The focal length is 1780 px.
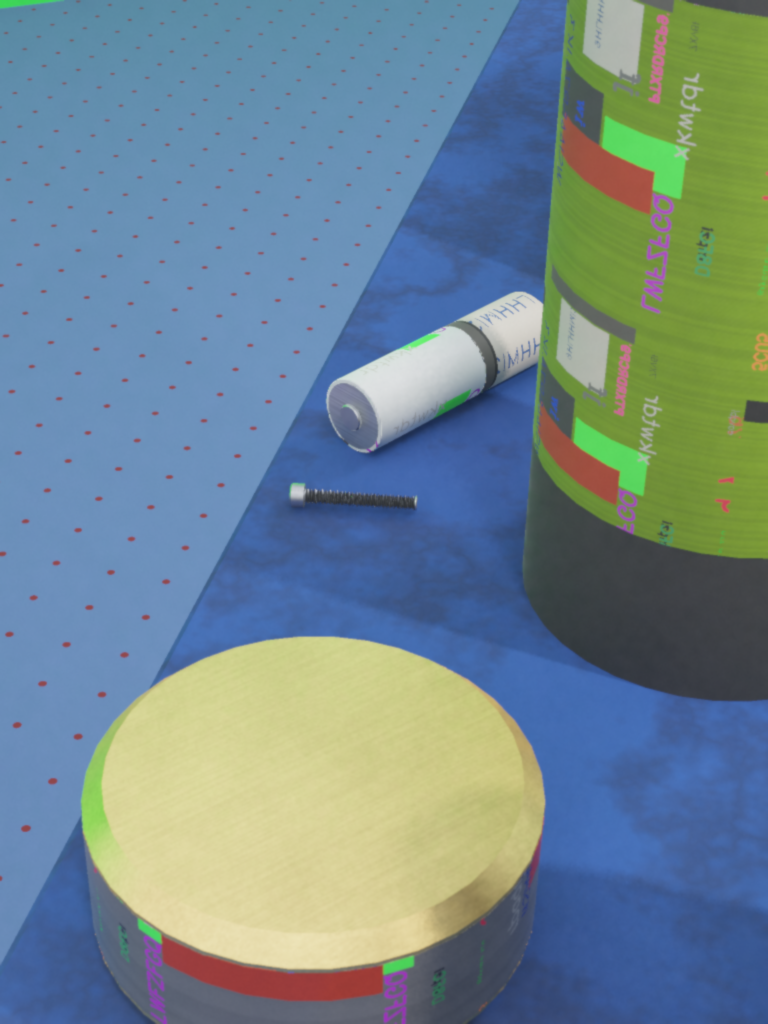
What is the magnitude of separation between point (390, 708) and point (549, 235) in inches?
4.33

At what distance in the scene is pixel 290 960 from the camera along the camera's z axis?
294 millimetres

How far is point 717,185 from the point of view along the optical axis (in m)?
0.33

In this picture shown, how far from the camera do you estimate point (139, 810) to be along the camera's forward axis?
317 millimetres

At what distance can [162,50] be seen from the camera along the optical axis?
2728 mm

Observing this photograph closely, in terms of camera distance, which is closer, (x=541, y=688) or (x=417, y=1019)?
(x=417, y=1019)

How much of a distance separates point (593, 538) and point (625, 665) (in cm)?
3.2

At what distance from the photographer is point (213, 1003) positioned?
0.30 metres

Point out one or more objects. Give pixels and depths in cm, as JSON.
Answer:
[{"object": "bolt", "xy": [343, 498], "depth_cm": 45.0}]

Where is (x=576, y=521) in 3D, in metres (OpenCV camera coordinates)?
(0.042, 0.002, 0.390)

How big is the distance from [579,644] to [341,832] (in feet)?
0.36

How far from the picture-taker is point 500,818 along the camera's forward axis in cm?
31.7

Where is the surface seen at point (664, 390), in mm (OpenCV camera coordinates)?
(56, -24, 356)

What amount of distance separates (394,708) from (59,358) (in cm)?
169.0

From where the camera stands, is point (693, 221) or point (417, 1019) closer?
point (417, 1019)

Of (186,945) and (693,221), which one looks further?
(693,221)

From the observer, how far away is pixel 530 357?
0.50 m

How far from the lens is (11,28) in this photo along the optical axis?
2.79 meters
